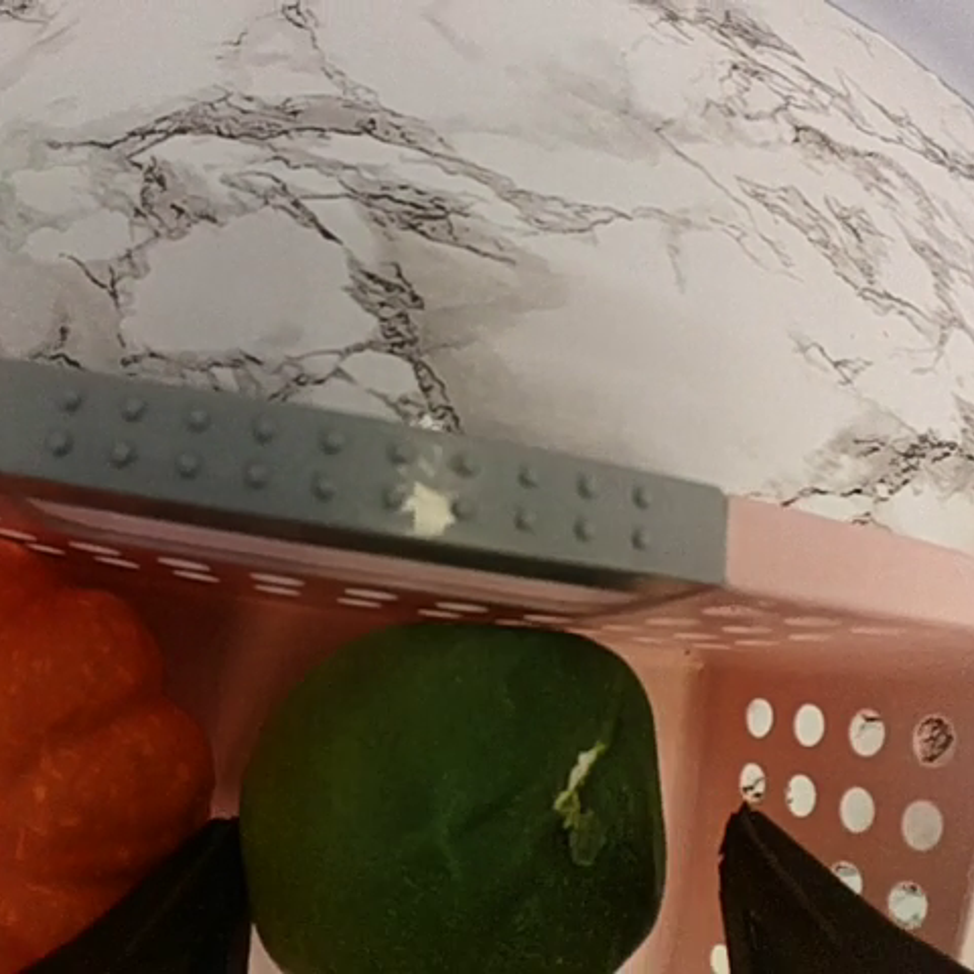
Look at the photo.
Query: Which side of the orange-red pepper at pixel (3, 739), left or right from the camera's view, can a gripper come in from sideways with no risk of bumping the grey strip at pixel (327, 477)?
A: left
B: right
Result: A
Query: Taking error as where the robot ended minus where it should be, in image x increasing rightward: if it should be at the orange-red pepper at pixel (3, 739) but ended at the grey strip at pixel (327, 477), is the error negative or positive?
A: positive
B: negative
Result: A
